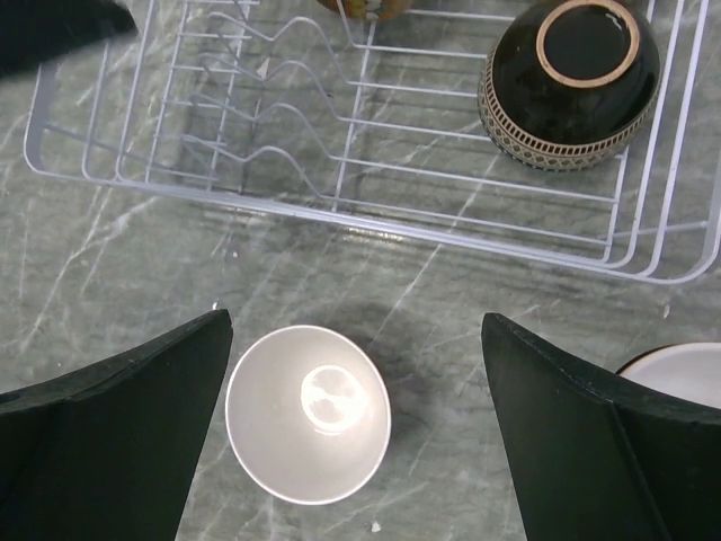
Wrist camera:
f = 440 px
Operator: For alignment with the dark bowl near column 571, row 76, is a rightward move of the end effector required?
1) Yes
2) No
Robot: 1)
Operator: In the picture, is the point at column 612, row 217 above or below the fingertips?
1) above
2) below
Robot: 1)
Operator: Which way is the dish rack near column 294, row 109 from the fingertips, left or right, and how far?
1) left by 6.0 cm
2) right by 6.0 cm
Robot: 1)
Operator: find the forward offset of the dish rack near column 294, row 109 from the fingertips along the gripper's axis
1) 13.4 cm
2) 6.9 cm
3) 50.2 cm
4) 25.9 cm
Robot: 4)
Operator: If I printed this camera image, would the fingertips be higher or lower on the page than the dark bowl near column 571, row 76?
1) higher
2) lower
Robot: 2)
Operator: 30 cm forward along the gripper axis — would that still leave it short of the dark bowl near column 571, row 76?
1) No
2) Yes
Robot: 1)
